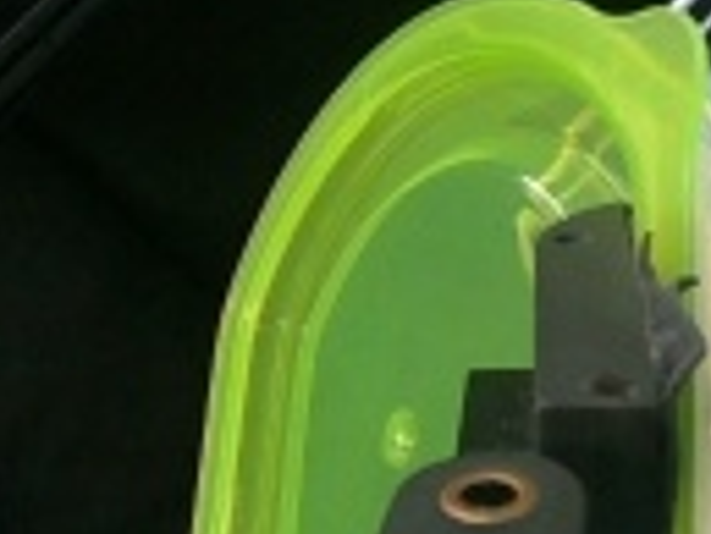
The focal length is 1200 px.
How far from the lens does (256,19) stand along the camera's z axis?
4.005ft

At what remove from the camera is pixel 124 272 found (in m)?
1.250

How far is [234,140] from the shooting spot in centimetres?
124.8

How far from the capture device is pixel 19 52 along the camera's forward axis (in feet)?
3.660

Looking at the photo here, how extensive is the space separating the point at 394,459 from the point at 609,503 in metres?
0.121

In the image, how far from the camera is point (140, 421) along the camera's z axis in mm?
1280

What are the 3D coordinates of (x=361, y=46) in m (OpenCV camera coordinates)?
(0.011, -0.230, 1.264)

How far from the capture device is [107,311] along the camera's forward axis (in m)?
1.251

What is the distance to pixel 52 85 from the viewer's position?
3.887ft

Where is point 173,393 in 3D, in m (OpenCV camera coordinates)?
(-0.177, 0.129, 1.286)

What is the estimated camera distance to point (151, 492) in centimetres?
129.2

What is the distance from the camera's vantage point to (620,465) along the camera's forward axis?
0.078m

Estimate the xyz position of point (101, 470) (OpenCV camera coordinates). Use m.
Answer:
(-0.243, 0.203, 1.272)
